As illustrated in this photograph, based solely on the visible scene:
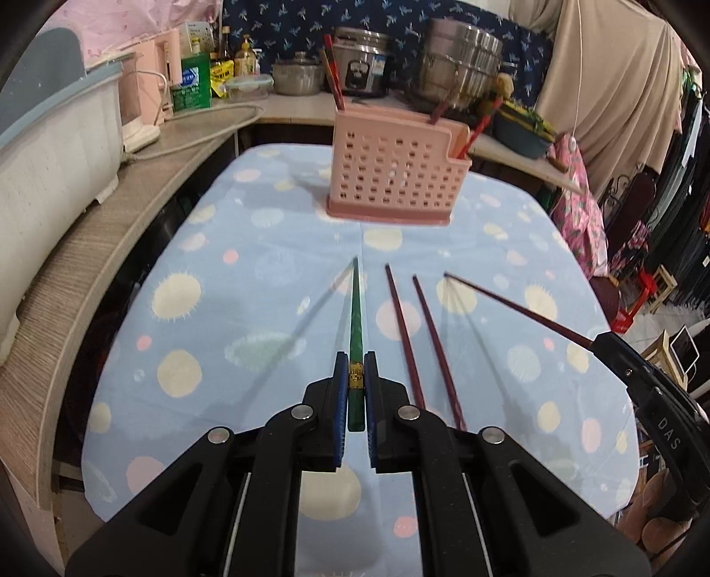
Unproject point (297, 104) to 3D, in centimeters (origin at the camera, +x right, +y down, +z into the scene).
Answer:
(-16.6, -52.2, 63.8)

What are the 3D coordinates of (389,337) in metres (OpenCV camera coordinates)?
(0.032, 0.048, 0.257)

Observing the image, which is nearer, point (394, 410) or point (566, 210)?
point (394, 410)

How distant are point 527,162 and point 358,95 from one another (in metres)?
0.596

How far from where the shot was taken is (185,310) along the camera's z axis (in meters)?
0.243

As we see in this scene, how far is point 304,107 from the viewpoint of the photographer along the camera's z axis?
62.2 centimetres

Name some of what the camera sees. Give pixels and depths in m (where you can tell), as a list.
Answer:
- green chopstick (355, 320)
- blue tablecloth (213, 355): 0.219 m

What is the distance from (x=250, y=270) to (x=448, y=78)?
31.96 inches

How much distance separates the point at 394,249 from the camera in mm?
334

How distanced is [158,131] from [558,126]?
4.778 feet

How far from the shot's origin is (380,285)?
296 millimetres

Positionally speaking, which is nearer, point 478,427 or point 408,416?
point 408,416

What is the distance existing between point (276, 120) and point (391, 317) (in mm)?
564

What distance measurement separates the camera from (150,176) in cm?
28.7

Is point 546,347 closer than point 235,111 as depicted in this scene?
Yes

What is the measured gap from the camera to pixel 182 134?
38.9 cm

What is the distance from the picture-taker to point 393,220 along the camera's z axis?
36.9 centimetres

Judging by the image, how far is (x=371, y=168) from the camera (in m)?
0.310
